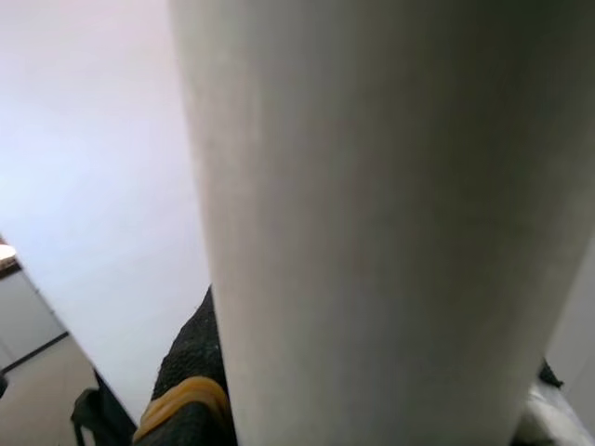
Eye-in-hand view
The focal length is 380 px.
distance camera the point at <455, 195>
4.8 cm.
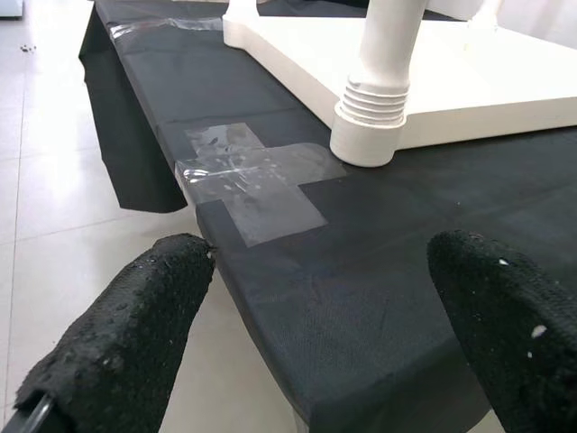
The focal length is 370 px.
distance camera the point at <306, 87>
37.9 cm.
